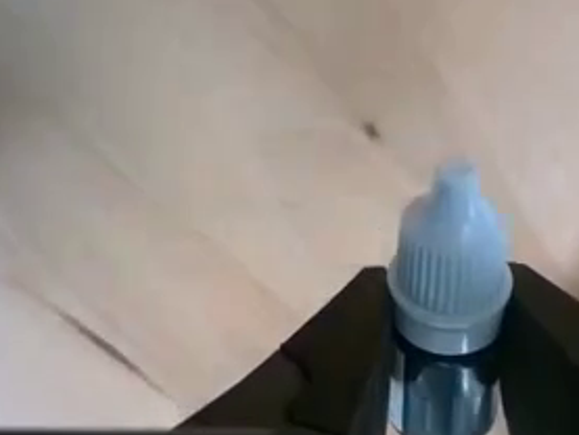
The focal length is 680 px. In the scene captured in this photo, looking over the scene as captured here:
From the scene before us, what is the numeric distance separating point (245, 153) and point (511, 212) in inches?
2.38

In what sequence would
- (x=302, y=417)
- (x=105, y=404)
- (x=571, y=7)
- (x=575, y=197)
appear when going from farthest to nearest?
(x=105, y=404)
(x=575, y=197)
(x=571, y=7)
(x=302, y=417)

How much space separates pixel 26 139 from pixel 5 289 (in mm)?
42

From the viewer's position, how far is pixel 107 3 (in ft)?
0.395

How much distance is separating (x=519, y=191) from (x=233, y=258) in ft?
0.216

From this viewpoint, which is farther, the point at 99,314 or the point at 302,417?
the point at 99,314

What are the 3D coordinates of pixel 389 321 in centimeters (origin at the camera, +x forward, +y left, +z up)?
(8.7, -1.3, -1.3)

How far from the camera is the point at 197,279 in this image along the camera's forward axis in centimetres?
16.1

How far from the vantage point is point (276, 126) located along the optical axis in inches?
5.33

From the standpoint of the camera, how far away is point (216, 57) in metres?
0.126

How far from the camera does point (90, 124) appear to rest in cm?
13.5

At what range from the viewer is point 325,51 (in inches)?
4.93

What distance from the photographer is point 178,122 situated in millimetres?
135

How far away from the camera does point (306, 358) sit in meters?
0.073

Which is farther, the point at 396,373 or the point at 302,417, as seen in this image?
the point at 396,373

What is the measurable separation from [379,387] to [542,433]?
2.2 cm

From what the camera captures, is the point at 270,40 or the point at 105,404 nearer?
the point at 270,40

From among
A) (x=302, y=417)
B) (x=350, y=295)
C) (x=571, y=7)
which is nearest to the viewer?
(x=302, y=417)

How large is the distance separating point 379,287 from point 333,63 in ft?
0.167

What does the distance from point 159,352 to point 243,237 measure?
43 mm

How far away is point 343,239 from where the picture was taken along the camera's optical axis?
0.153 metres

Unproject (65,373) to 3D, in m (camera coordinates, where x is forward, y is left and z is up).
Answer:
(0.181, 0.055, -0.039)

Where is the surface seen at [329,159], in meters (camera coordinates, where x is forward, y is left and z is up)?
(0.140, -0.009, 0.012)
